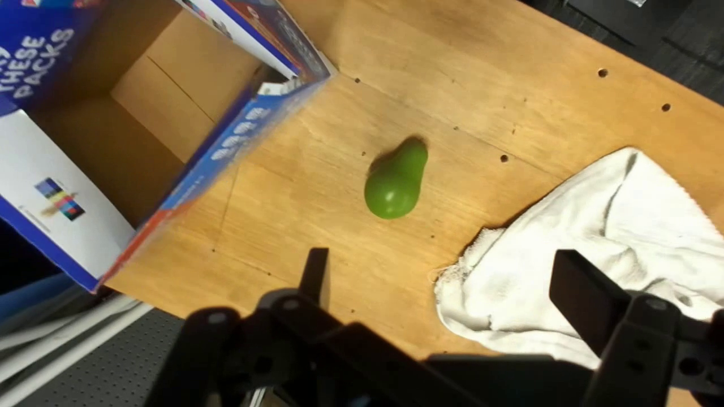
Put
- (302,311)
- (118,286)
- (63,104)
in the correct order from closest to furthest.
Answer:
(302,311)
(63,104)
(118,286)

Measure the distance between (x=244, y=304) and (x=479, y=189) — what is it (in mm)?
389

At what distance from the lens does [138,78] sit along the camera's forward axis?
0.509m

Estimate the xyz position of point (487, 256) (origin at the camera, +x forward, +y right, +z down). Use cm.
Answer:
(52.1, 15.5, 6.3)

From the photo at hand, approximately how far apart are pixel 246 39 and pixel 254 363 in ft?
0.758

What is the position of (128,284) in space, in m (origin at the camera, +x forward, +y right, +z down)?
(0.651, -0.369, 0.123)

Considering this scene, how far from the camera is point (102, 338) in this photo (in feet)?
3.259

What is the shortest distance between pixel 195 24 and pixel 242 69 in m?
0.070

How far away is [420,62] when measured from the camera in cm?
46.1

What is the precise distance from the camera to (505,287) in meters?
0.531

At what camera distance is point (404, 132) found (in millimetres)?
495

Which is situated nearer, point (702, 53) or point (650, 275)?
point (650, 275)

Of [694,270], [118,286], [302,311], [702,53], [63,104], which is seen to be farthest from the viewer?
[702,53]

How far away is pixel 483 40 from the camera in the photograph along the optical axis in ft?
1.456

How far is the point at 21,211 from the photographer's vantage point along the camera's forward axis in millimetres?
361

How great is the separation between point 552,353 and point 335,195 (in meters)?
0.379

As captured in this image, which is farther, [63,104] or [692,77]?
[692,77]

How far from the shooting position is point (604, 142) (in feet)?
1.542

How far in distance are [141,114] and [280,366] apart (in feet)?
1.690

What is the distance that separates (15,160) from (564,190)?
0.561m

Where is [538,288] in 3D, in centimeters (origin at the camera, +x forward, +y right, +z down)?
(54.7, 23.1, 10.9)

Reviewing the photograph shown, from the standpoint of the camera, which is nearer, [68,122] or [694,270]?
[68,122]

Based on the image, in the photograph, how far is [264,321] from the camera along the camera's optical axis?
0.113 meters
